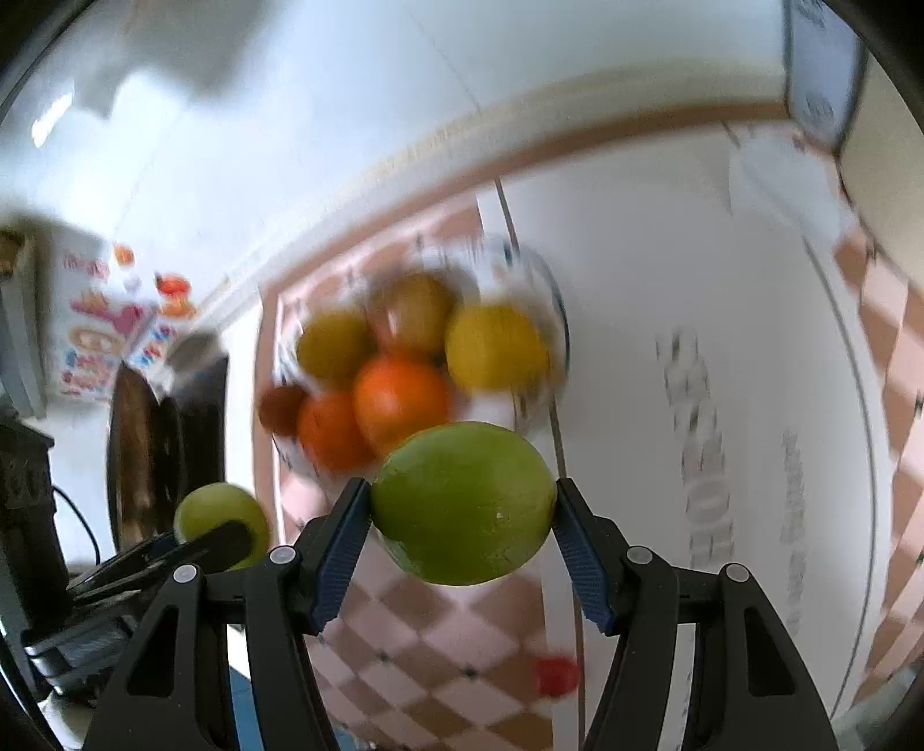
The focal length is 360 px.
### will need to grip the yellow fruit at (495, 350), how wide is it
I'd estimate 0.055 m.

